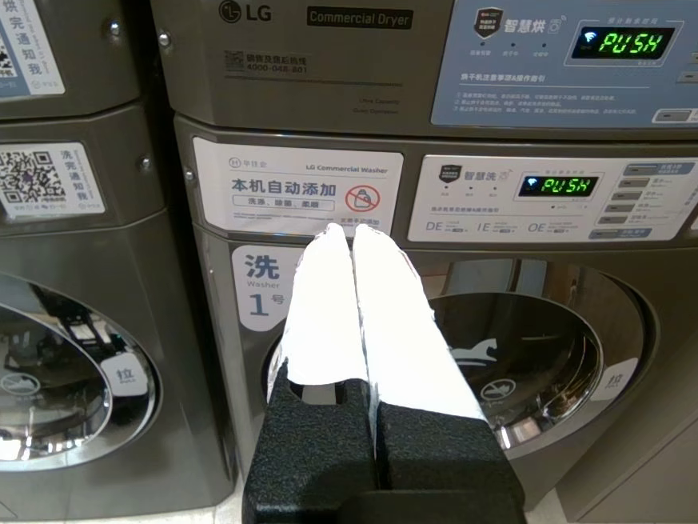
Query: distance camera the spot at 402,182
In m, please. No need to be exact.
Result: 0.48 m
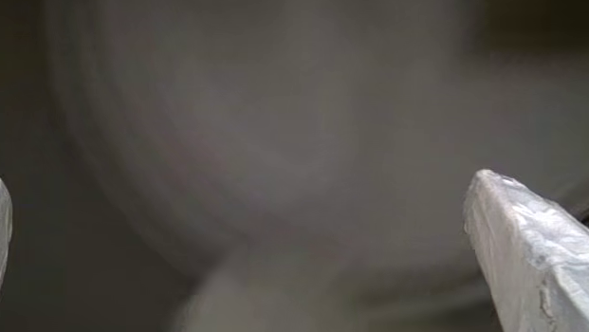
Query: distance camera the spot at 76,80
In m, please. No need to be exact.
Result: 0.66 m
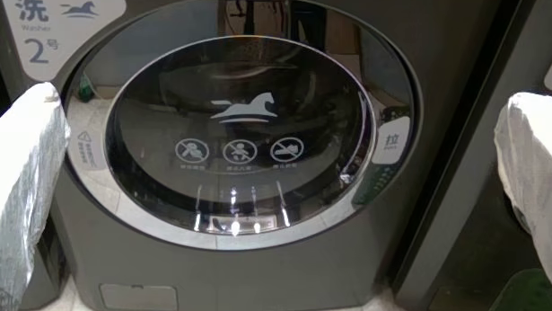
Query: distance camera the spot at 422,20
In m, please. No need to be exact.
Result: 0.76 m
